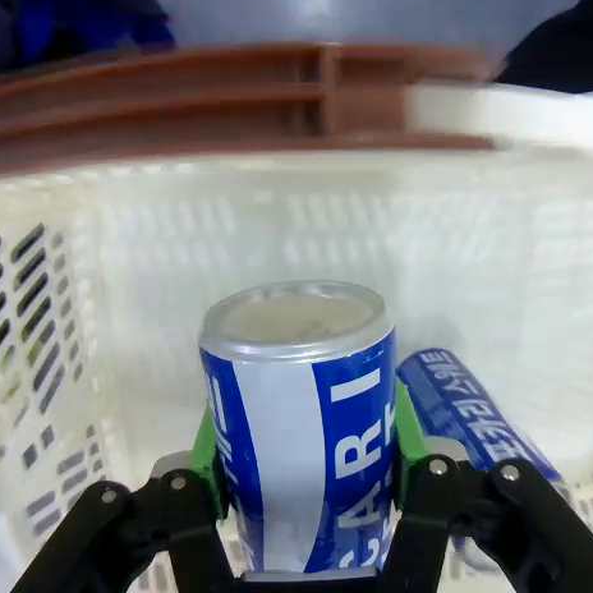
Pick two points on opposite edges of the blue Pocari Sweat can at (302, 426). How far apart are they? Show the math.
Real span ≈ 4.5 cm
Endpoints: (216, 427), (393, 425)
Span in the image = √((393 − 216)² + (427 − 425)²) = 177 px
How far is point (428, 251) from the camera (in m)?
0.255
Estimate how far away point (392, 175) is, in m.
0.245
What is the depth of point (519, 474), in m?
0.093
